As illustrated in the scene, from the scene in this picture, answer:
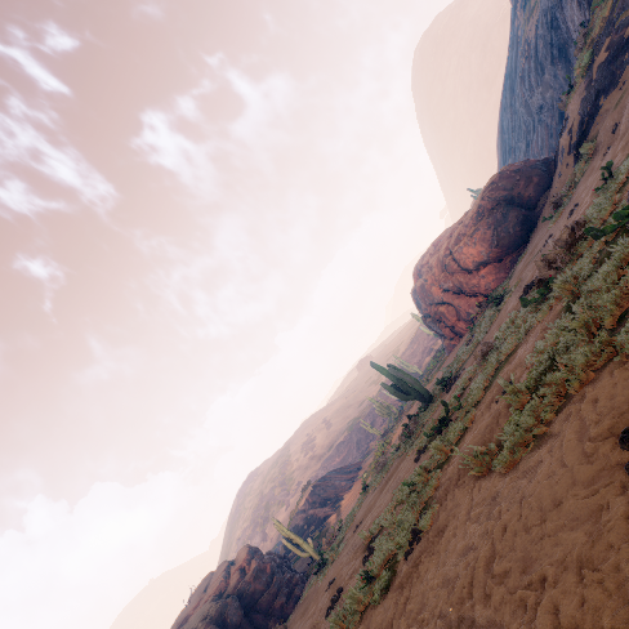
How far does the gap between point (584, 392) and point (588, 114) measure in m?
17.6

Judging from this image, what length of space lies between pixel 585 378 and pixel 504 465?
1274 millimetres

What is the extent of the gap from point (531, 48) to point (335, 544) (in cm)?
4502

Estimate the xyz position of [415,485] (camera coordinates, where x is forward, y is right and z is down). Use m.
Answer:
(8.25, 2.07, 3.53)

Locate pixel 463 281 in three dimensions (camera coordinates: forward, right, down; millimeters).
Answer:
(23370, 8146, -1661)

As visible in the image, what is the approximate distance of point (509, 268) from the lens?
21.6m

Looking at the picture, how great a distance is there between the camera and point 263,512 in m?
69.8

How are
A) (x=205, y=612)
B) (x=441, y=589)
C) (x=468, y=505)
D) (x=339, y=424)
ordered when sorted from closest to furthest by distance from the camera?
(x=441, y=589) < (x=468, y=505) < (x=205, y=612) < (x=339, y=424)

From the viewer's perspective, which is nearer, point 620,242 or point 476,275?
point 620,242

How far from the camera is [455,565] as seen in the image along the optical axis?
424cm

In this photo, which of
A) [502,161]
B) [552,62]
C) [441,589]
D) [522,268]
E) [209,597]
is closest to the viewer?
[441,589]

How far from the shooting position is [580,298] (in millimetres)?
5869

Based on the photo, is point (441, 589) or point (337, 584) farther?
point (337, 584)

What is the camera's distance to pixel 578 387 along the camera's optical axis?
418cm

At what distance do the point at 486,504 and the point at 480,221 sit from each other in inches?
792

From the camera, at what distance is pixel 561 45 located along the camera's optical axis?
3329 cm

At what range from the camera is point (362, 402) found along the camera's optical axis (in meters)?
72.7

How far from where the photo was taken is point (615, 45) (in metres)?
16.5

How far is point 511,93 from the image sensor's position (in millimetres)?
54664

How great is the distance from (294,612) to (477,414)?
14.4 meters

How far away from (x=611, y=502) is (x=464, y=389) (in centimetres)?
893

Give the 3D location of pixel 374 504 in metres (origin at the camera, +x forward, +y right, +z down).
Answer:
(13.67, 2.05, 6.56)

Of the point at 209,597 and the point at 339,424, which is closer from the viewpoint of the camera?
the point at 209,597
